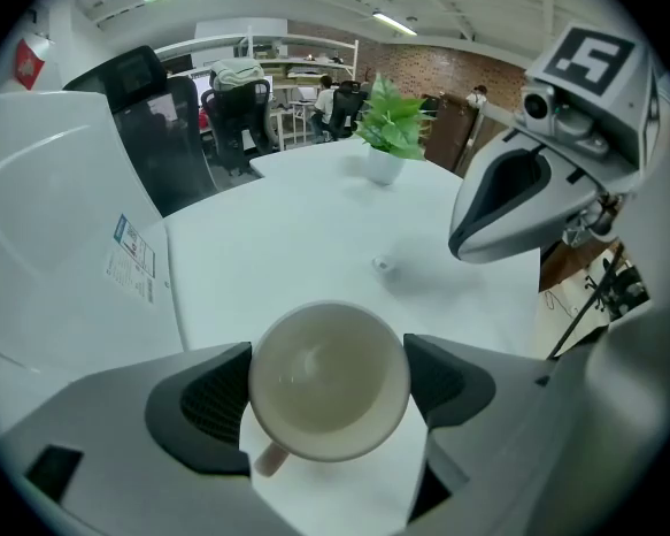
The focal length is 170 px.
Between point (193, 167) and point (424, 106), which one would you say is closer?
point (193, 167)

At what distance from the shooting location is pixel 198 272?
200mm

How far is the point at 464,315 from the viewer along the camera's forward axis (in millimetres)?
240

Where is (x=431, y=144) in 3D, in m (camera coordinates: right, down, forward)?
(0.673, -0.832, 0.940)

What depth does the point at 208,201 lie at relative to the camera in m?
0.293

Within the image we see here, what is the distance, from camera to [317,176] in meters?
0.422

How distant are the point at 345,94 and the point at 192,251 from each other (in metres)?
2.527

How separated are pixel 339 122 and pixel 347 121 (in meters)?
0.124

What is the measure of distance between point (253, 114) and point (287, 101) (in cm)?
187.9

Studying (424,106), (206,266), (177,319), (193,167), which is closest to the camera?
(177,319)

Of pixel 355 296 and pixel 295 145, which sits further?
pixel 295 145

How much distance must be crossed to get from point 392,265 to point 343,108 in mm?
2510

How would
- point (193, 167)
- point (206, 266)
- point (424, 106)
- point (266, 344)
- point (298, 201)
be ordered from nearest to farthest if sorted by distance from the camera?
point (266, 344), point (206, 266), point (298, 201), point (193, 167), point (424, 106)

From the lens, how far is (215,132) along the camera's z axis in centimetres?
91.6

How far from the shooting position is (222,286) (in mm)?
197

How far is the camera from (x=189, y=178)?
1.410 ft

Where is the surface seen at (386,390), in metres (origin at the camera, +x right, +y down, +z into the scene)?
(0.031, 0.072, 0.090)

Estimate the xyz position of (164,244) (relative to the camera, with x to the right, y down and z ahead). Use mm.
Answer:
(-274, -33, 208)

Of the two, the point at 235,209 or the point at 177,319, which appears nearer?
the point at 177,319

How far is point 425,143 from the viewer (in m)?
0.967

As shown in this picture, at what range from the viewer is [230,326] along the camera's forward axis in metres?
0.172

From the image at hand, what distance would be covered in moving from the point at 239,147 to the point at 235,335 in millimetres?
1503

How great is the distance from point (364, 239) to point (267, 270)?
0.172m
